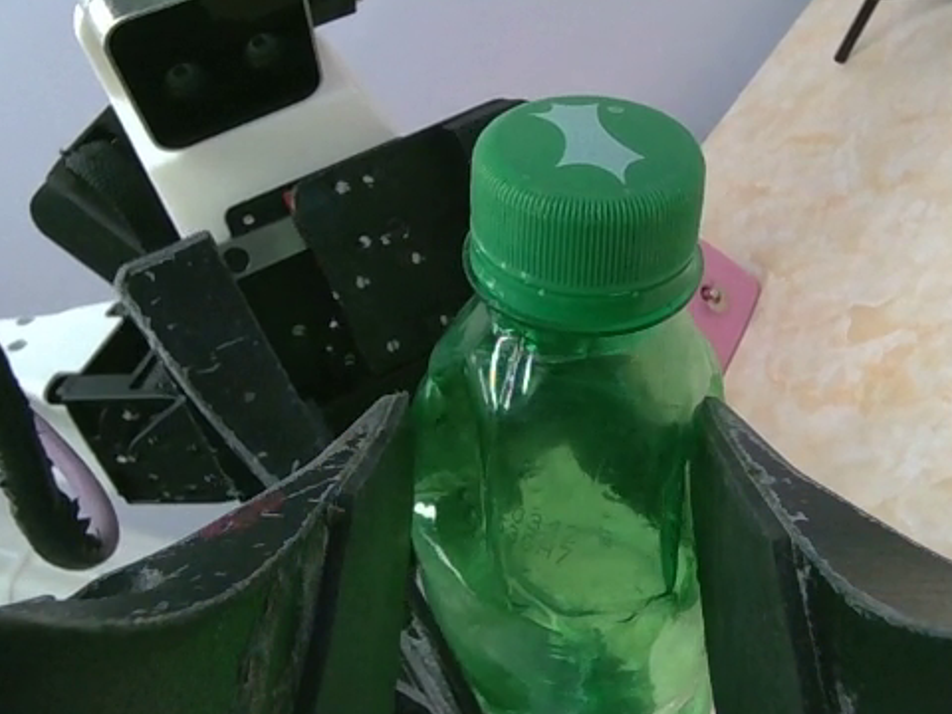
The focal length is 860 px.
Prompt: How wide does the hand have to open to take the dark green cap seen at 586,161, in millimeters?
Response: 31

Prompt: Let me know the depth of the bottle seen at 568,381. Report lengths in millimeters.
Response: 121

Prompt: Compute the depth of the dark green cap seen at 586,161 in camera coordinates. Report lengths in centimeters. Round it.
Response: 11

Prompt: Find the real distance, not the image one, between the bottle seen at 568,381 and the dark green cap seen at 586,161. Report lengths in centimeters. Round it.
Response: 3

